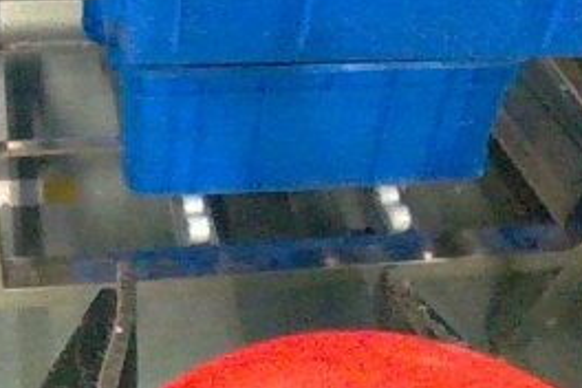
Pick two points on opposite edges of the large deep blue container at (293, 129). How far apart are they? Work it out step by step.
Actual size ≈ 39.5 cm
Opposite edges: (124, 131), (490, 128)
Size in the image = √((490 - 124)² + (131 - 128)²) = 366 px
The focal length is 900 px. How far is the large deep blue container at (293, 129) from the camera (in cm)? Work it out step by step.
Distance = focal length · actual size / size in the image = 900 · 39.5 / 366 = 97.1 cm
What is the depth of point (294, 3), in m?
0.452
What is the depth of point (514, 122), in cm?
110.0
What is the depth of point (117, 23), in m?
0.476
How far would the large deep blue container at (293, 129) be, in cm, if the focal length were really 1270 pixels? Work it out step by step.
Distance = focal length · actual size / size in the image = 1270 · 39.5 / 366 = 137.1 cm
